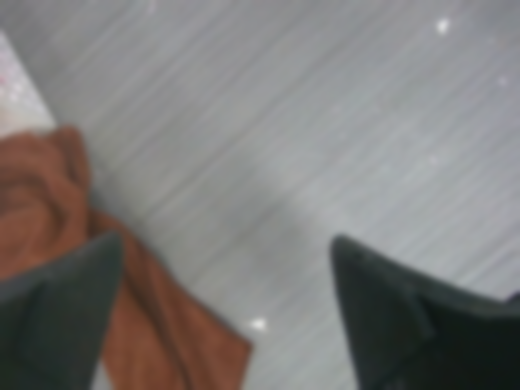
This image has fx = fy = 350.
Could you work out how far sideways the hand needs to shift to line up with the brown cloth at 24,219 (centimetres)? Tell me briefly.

About 14.0 cm left, I think.

